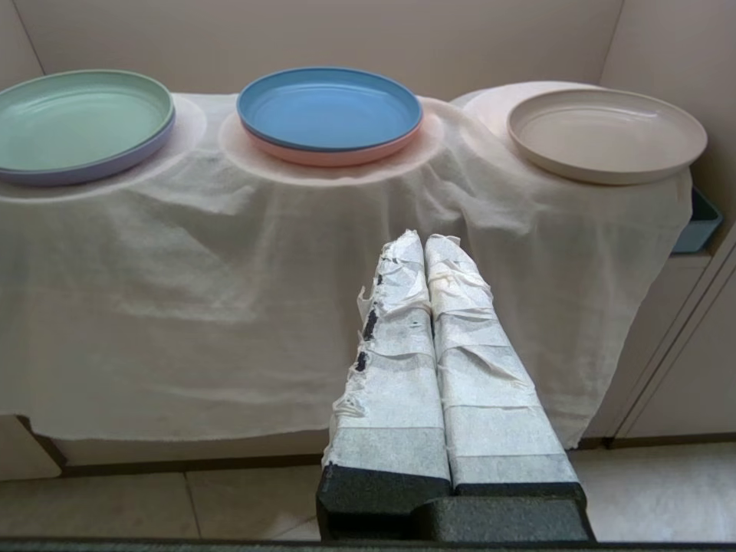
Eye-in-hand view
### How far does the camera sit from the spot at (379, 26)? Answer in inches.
27

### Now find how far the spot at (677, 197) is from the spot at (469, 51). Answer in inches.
15

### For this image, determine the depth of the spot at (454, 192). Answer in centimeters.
50

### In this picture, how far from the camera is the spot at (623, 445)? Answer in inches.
31

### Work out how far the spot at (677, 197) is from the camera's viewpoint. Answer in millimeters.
479

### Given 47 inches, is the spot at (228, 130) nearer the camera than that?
Yes.

